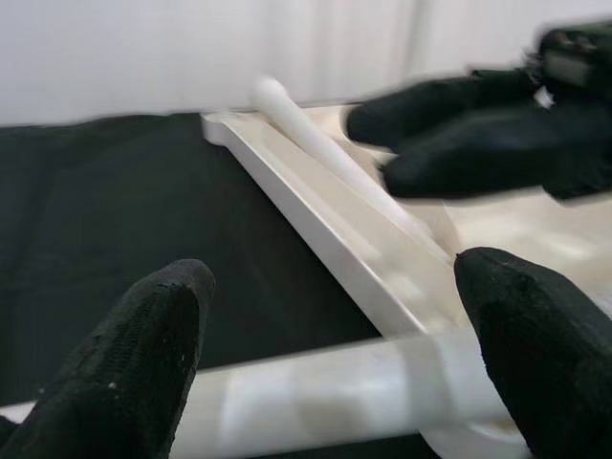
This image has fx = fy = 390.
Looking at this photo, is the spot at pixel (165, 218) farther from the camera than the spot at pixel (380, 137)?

Yep

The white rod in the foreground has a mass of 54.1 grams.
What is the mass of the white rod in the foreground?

The white rod in the foreground has a mass of 54.1 grams.

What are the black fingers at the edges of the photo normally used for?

Gripping and holding objects

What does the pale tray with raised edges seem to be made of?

It seems to be made of plastic.

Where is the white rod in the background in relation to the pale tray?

The white rod in the background is resting in the pale tray.

